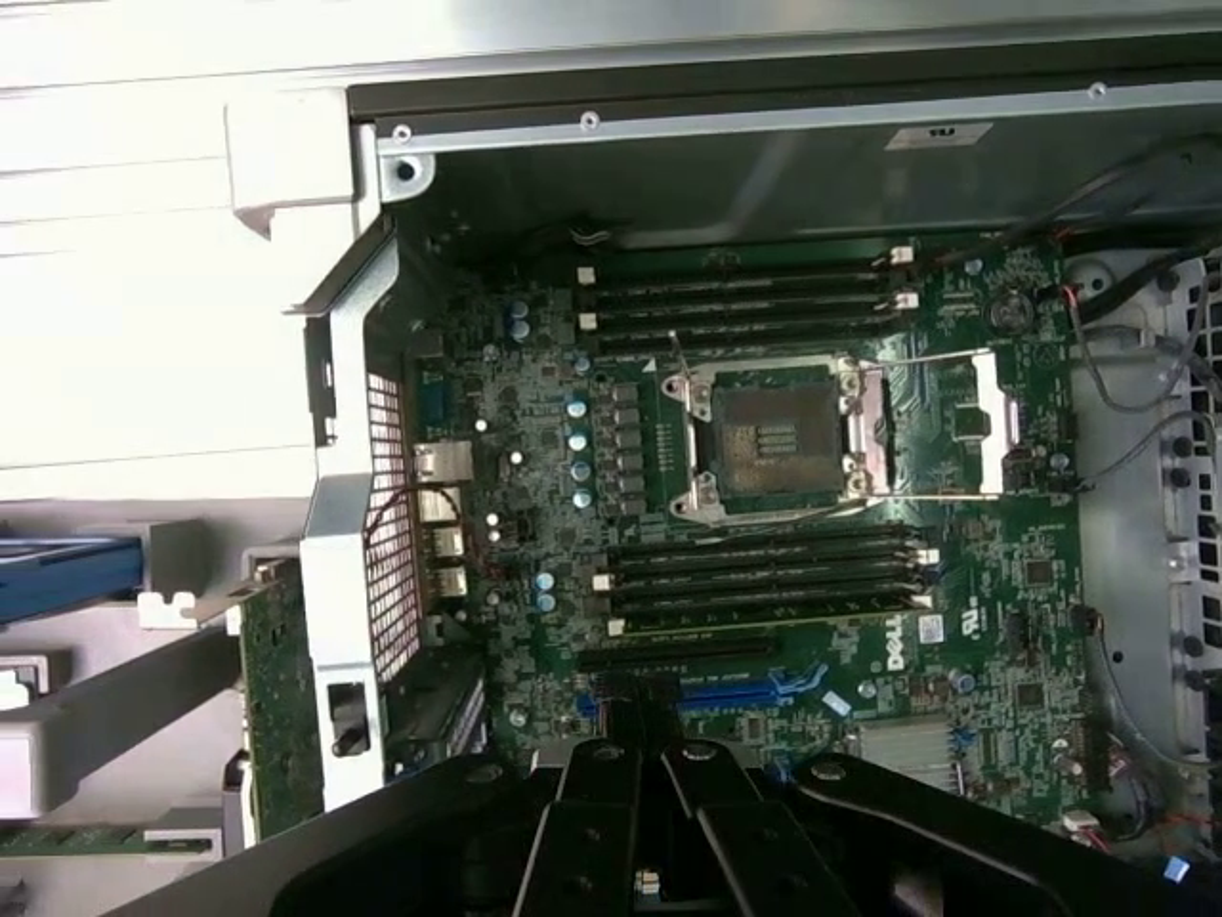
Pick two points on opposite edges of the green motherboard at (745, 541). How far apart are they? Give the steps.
True size: about 30.2 cm
Edges: (436, 557), (1075, 525)
Apparent size = sqrt((1075 - 436)^2 + (557 - 525)^2) = 640 px
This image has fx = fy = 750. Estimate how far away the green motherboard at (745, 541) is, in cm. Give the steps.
Distance from the camera = focal length * true size / apparent size = 750 * 30.2 / 640 = 35.4 cm
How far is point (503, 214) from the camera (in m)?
0.289
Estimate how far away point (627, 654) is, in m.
0.349
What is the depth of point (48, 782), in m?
0.227
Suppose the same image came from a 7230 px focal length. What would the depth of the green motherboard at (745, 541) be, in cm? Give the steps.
Distance from the camera = focal length * true size / apparent size = 7230 * 30.2 / 640 = 341.2 cm
